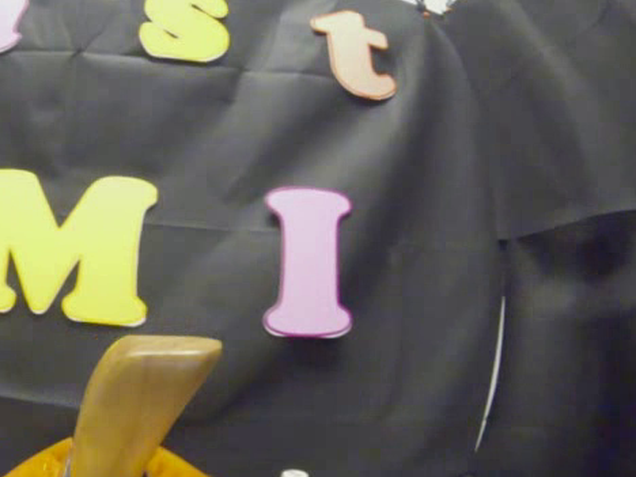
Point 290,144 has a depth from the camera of 84 cm.
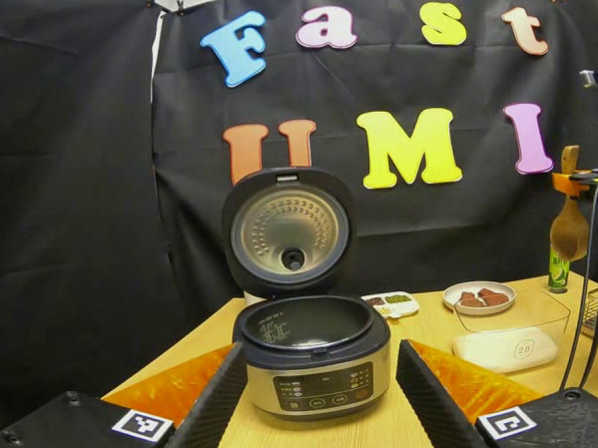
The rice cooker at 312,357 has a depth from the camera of 35 cm.
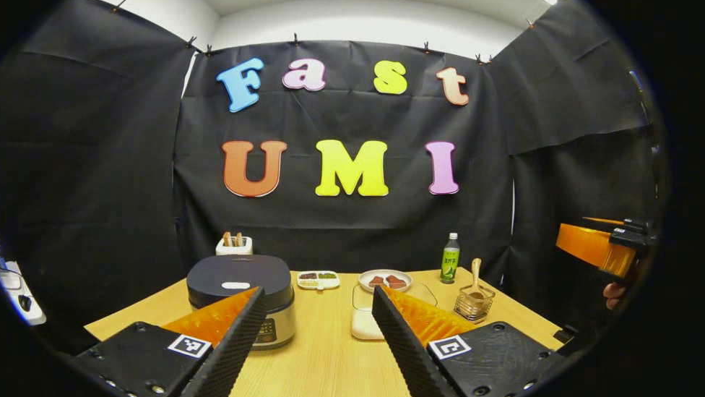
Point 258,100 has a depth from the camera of 98 cm.
